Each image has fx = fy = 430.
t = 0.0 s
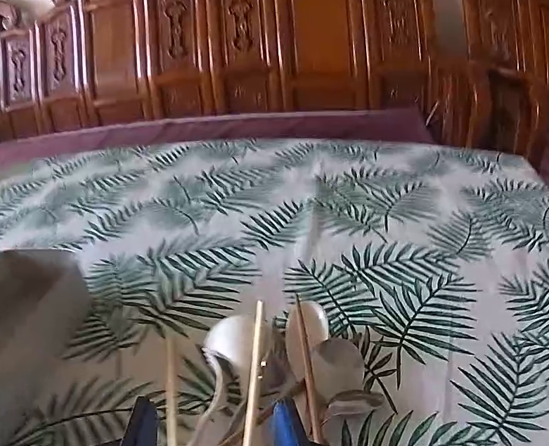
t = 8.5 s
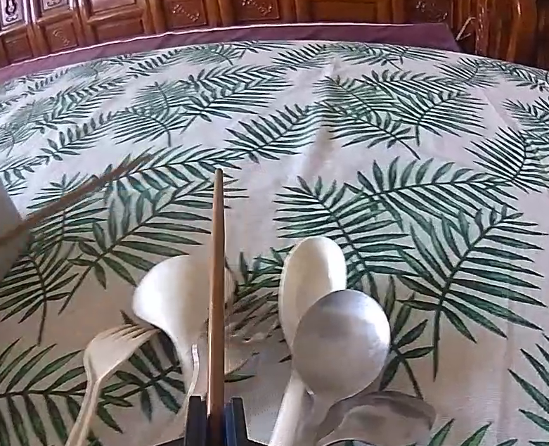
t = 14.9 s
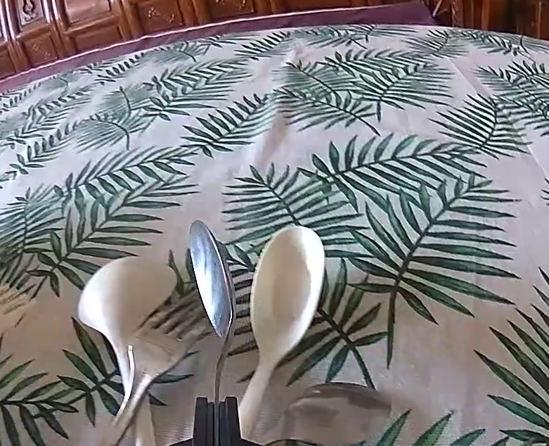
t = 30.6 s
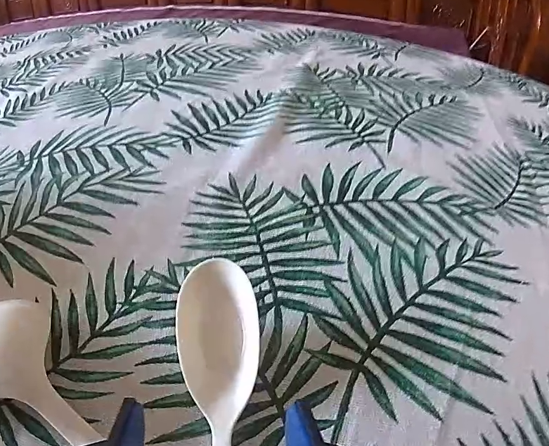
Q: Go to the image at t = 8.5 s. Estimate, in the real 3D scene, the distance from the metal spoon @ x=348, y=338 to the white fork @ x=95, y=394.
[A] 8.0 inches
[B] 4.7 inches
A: B
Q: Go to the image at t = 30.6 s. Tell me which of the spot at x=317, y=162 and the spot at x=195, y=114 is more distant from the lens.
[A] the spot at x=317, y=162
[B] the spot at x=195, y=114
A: B
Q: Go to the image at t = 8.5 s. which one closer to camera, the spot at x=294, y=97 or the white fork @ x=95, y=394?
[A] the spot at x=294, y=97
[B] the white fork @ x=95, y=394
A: B
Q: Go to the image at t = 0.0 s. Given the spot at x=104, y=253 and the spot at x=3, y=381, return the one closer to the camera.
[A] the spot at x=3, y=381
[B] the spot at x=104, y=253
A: A
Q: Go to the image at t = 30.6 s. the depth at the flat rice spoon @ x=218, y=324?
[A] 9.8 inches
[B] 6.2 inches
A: B
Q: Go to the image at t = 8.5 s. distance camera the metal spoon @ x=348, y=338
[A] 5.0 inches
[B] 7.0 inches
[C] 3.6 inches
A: B
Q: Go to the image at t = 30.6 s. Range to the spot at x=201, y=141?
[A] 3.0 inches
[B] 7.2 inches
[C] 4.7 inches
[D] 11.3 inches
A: D
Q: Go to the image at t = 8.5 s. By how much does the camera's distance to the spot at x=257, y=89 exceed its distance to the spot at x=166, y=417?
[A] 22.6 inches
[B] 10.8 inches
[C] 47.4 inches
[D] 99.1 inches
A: B
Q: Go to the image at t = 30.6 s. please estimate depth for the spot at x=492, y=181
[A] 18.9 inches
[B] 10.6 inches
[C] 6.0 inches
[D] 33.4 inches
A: B
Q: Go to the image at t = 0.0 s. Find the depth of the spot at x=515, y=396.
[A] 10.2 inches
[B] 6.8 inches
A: A
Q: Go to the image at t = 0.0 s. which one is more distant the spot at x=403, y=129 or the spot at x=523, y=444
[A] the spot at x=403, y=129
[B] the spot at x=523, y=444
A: A
